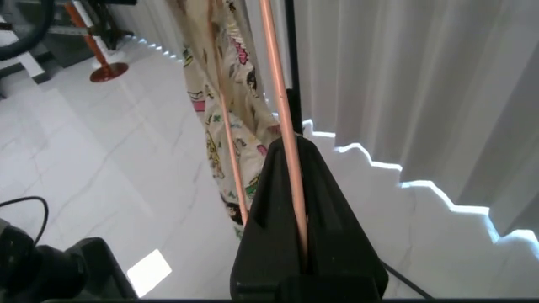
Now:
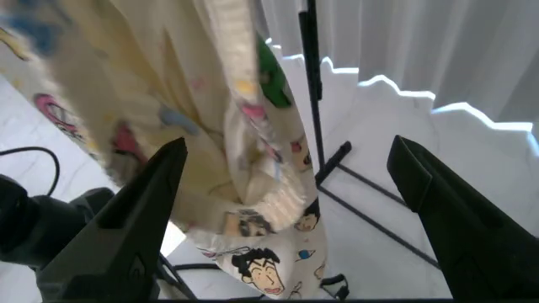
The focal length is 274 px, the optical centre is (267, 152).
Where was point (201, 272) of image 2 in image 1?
out of view
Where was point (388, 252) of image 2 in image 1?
out of view
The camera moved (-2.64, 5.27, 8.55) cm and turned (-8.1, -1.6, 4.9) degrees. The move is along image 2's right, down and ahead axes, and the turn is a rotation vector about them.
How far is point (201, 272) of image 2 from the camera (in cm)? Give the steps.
Match in image 1: out of view, so can't triangulate
Estimated depth ≈ 107.1 cm
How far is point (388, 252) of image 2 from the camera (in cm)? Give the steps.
Match in image 1: out of view, so can't triangulate
Estimated depth ≈ 97.7 cm
